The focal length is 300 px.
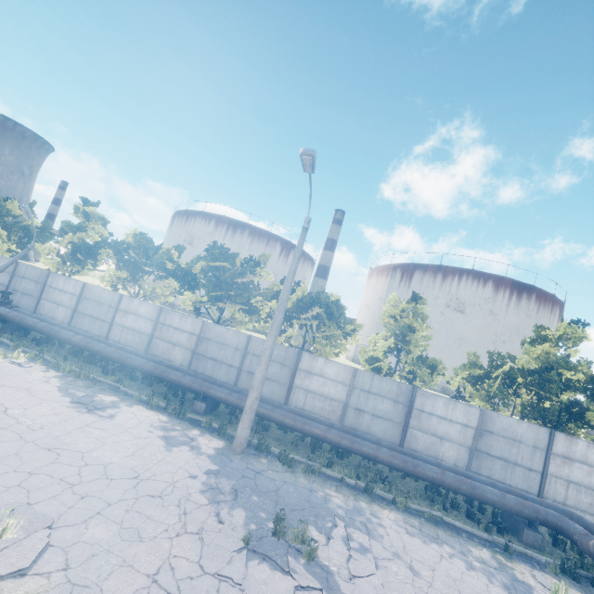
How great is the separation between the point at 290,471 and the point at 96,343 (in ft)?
36.7

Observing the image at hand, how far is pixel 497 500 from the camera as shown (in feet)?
34.0

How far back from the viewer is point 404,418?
1412 cm

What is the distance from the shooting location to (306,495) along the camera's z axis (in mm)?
9094

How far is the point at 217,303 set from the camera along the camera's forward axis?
59.9ft

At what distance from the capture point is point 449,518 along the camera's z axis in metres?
10.3

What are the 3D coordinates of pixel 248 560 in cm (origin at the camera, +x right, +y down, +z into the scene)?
(-99, 535, 604)

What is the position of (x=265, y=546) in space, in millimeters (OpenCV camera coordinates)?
(-683, 5474, 6523)

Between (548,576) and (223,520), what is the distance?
9598 millimetres

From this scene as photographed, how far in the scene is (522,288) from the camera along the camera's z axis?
232 feet

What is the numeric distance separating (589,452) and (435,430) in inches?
241

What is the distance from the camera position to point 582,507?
12.3 metres

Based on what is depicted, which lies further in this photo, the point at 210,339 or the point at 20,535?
the point at 210,339

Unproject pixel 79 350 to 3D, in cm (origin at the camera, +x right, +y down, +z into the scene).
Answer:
(-1177, 289, 1606)

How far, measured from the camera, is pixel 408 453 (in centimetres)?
1208

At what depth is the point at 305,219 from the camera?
11.4 metres

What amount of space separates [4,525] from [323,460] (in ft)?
29.8

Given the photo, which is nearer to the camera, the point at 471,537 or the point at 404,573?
the point at 404,573

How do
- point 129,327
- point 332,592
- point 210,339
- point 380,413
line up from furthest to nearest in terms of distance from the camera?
point 129,327, point 210,339, point 380,413, point 332,592

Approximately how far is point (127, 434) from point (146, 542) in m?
4.51

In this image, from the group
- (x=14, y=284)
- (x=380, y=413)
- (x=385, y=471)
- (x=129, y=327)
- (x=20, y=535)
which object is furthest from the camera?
(x=14, y=284)

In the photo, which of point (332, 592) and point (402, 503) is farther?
point (402, 503)

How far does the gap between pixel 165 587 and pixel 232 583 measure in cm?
117
